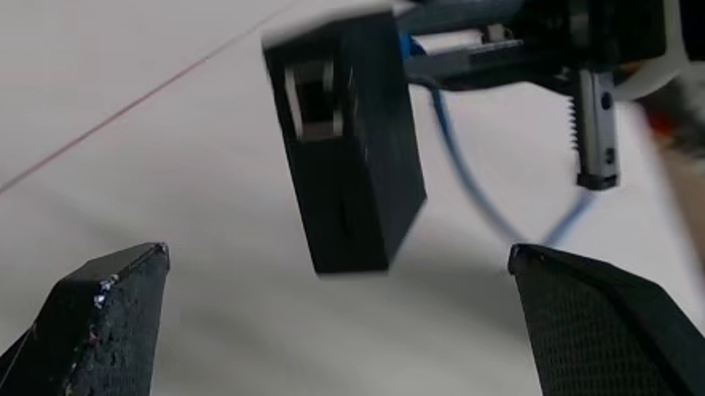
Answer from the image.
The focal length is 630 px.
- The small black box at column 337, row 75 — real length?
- 5.7 cm
